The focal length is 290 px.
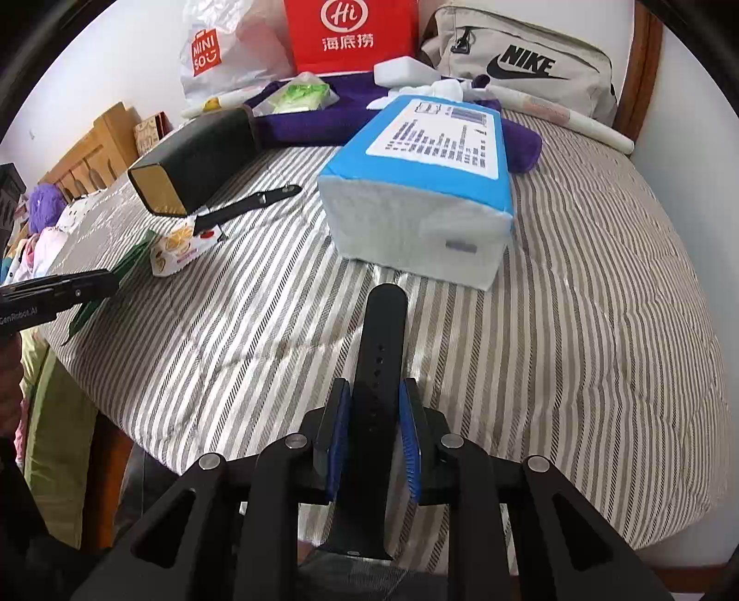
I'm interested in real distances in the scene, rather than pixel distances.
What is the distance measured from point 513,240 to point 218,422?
0.208 metres

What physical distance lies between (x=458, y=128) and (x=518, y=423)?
0.166 m

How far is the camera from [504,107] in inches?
12.96

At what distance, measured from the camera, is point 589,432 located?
0.351 ft

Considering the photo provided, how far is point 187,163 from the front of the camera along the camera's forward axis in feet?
0.573

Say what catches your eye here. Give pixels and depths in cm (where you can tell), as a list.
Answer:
- grey Nike bag (522,60)
- black watch strap (380,361): 12.8 cm
- red bag (350,33)

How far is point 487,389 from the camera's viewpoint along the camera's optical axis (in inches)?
4.91

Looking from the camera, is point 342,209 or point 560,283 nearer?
point 342,209

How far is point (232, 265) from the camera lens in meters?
0.170

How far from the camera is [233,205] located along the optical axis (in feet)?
0.667

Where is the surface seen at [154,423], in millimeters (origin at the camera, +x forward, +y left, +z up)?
(116, 125, -62)

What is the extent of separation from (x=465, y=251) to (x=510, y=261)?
0.054 m

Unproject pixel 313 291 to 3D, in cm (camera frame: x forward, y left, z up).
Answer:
(15.6, 3.5, 1.3)

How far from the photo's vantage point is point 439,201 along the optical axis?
0.357ft

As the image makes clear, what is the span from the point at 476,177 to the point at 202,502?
0.491 ft

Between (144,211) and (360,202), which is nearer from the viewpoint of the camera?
(360,202)

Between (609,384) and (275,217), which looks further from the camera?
(275,217)

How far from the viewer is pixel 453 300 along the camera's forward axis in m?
0.149
